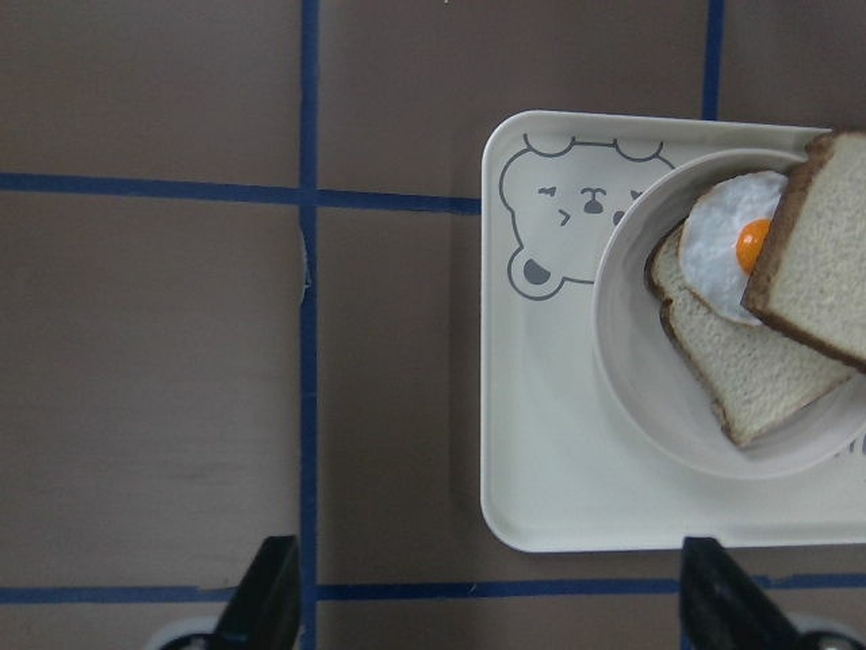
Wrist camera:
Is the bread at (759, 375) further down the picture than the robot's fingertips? no
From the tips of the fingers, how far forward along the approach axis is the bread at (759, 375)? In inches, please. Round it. 8 in
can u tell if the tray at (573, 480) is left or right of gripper right
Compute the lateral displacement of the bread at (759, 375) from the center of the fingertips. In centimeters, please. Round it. right 18 cm
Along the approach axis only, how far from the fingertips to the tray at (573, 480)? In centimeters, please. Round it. 24 cm
